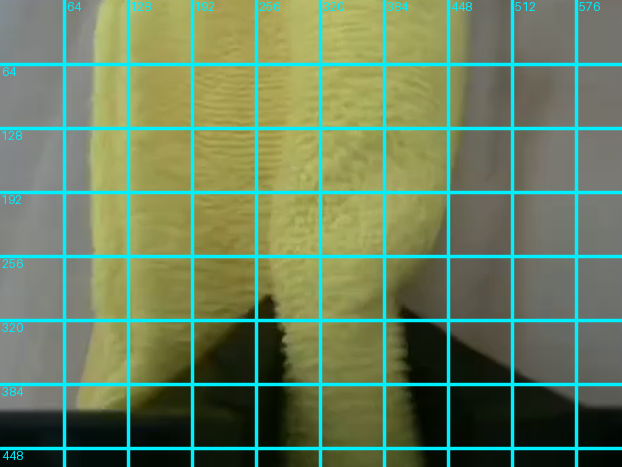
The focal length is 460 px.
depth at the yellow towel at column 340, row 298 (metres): 0.084
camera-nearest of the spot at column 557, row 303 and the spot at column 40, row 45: spot at column 557, row 303
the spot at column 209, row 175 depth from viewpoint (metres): 0.101
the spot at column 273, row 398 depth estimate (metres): 0.077
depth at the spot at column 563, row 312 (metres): 0.097
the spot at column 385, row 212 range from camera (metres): 0.088
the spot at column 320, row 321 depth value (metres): 0.083
